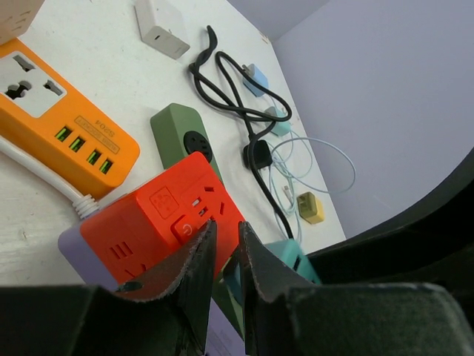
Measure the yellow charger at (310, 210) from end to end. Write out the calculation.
Actual span ≈ 5.8 cm
Edge pixels: (307, 192), (313, 224)
Span in pixels = √((313 - 307)² + (224 - 192)²) = 33 px
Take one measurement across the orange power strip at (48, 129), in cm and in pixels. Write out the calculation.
Actual span ≈ 5.1 cm
Edge pixels: (28, 153), (79, 93)
Span in pixels = √((79 - 28)² + (153 - 93)²) = 79 px
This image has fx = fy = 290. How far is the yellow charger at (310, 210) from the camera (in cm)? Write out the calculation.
Depth = focal length × actual span / span in pixels = 290 × 5.8 / 33 = 51.0 cm
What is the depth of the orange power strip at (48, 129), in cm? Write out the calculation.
Depth = focal length × actual span / span in pixels = 290 × 5.1 / 79 = 18.7 cm
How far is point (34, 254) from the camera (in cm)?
16.4
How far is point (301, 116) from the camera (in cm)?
77.3
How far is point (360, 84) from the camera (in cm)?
69.3
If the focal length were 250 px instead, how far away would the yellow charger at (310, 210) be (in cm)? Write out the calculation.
Depth = focal length × actual span / span in pixels = 250 × 5.8 / 33 = 43.9 cm
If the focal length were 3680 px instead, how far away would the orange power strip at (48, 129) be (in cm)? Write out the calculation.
Depth = focal length × actual span / span in pixels = 3680 × 5.1 / 79 = 237.6 cm
